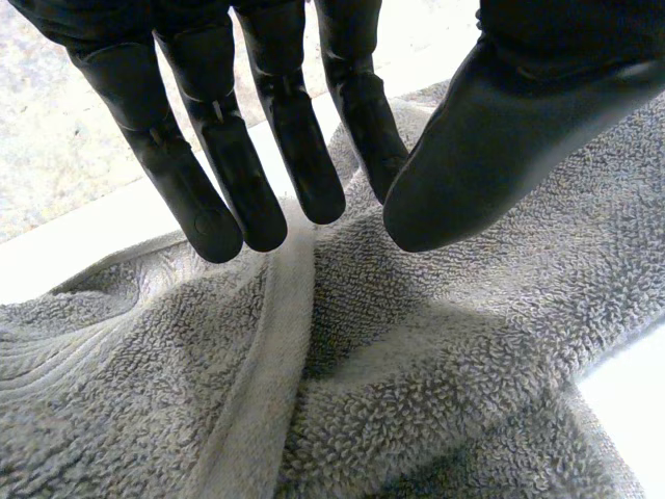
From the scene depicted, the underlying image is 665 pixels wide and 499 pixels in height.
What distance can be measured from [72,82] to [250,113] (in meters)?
0.263

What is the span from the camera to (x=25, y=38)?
21.30 inches

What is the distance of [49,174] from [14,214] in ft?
0.259

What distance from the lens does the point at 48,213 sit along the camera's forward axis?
619 mm

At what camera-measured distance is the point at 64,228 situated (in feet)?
1.854

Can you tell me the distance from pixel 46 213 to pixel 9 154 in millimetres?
93

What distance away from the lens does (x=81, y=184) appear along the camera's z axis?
62.6cm

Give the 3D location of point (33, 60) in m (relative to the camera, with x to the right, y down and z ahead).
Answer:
(-0.409, -0.262, 0.552)

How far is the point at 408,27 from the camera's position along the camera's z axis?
0.782 meters

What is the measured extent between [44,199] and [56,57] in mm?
203

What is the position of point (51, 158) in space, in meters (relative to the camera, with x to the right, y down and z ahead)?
(-0.417, -0.140, 0.597)

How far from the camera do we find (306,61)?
0.715 metres

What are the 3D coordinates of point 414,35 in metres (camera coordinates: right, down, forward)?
(0.157, -0.424, 0.792)

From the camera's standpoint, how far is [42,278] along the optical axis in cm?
43.4

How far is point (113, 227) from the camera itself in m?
0.499

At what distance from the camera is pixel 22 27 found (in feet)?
1.760
